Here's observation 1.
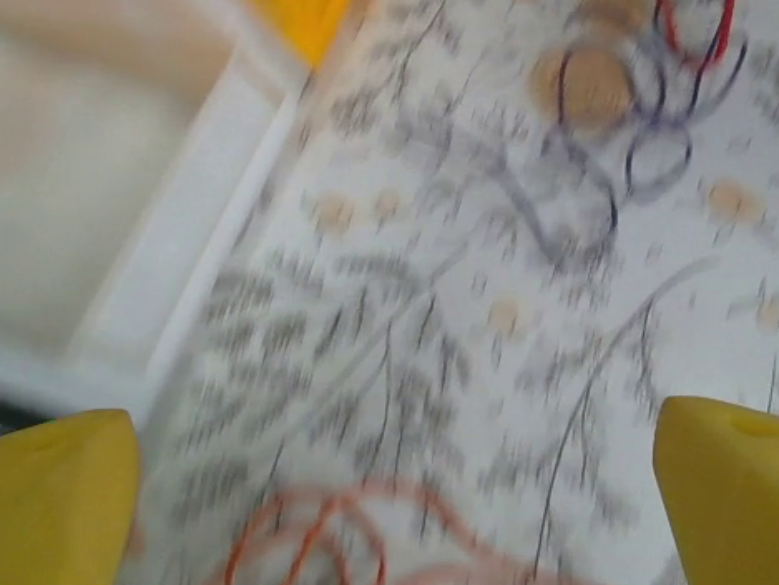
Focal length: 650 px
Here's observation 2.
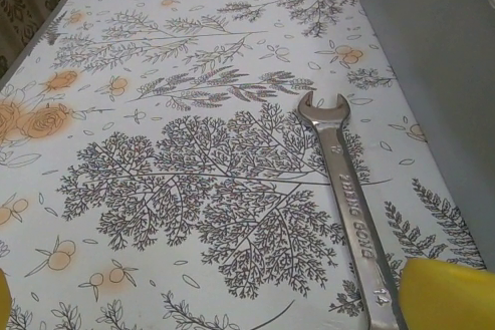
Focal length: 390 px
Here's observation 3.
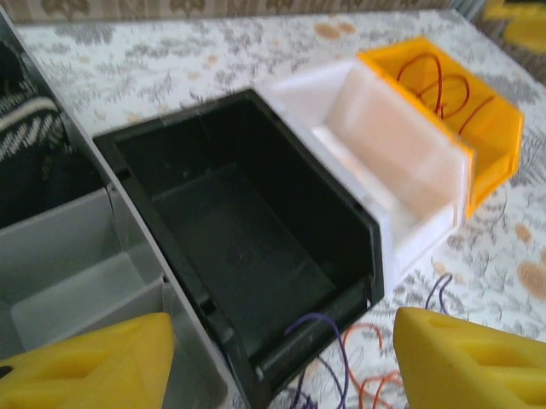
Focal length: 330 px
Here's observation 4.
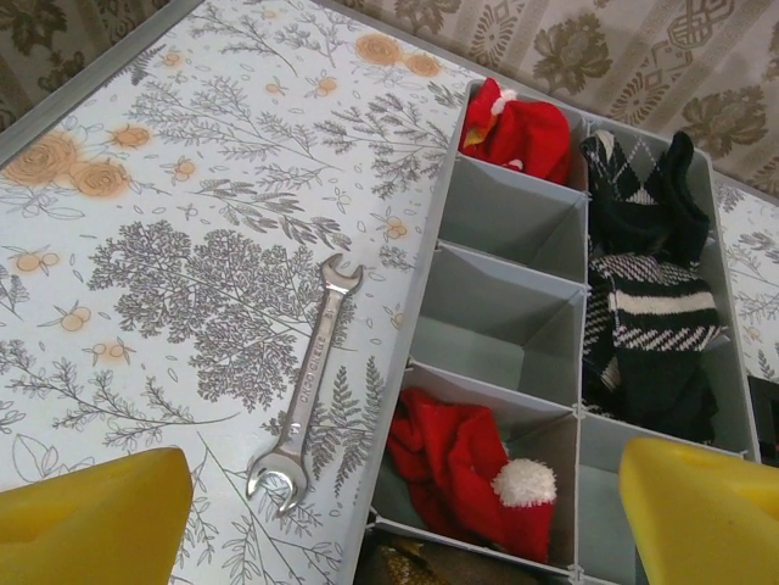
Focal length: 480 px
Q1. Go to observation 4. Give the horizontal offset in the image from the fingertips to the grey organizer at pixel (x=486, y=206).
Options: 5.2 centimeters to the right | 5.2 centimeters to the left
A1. 5.2 centimeters to the right

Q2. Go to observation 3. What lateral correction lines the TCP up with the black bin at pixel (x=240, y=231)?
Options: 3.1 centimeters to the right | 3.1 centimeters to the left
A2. 3.1 centimeters to the left

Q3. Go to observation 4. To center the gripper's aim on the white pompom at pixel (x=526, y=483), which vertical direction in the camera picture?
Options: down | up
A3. down

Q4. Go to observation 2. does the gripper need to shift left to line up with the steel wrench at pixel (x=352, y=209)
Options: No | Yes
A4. No

